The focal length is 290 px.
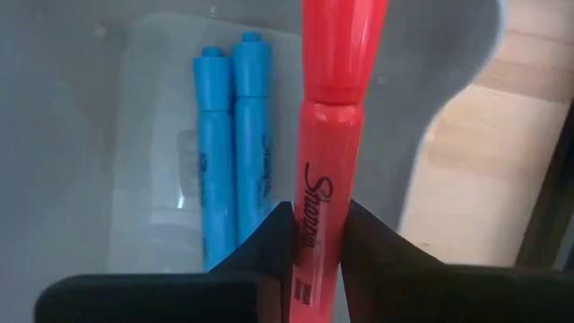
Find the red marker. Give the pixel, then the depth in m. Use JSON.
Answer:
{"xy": [325, 179], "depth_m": 0.078}

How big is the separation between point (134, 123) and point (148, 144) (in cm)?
1.2

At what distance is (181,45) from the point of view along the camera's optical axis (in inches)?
5.57

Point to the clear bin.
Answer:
(134, 107)

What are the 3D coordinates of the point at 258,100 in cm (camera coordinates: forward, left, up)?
(13.2, 1.2, 2.8)

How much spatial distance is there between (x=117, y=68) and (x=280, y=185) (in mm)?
98

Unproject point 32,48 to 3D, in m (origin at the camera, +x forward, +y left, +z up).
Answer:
(0.140, 0.123, 0.056)

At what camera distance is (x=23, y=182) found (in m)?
0.151

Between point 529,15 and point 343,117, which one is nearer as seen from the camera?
point 343,117

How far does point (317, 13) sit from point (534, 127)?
0.163 meters

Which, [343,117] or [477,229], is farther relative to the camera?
[477,229]

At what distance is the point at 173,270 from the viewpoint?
0.531 feet

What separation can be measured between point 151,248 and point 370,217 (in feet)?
0.413

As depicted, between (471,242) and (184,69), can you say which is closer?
(184,69)

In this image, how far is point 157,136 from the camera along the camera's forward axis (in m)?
0.149

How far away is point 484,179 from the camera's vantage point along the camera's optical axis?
0.163 meters

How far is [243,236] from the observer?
139 millimetres

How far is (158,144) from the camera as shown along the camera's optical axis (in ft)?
0.491

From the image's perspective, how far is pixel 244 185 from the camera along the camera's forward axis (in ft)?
0.444
